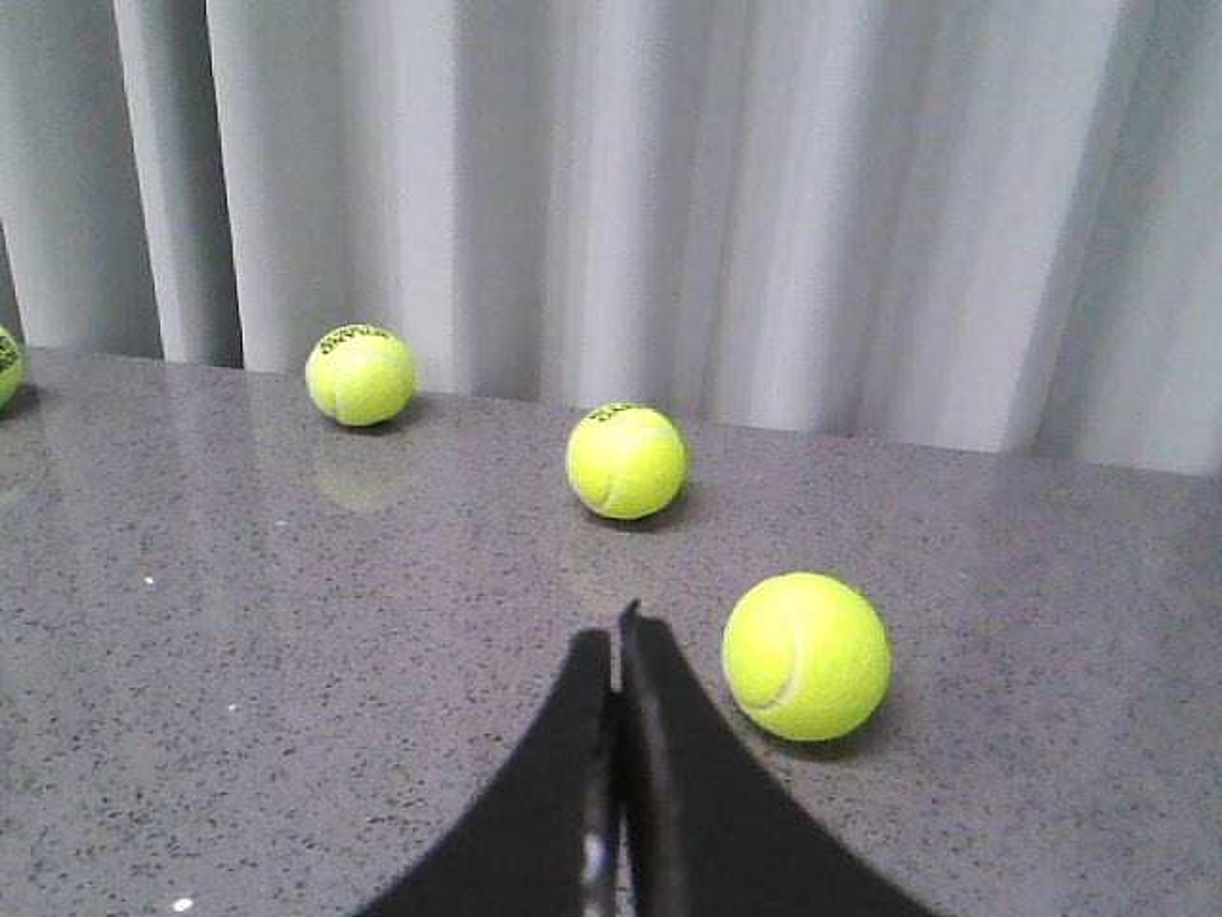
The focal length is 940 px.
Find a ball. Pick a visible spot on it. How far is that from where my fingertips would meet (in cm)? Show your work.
Where the fingertips would meet: at (629, 694), depth ≈ 11.7 cm
Ball: at (806, 656), depth ≈ 35.6 cm
Ahead = object depth − fingertip depth = 35.6 − 11.7 = 23.9 cm
Right of the fingertips ≈ 7.3 cm
Down from the fingertips ≈ 5.1 cm
Total distance = √(ahead² + right² + down²) = √(23.9² + 7.3² + 5.1²) = 25.5 cm
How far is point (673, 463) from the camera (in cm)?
51.9
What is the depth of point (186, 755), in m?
0.358
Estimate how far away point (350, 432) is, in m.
0.616
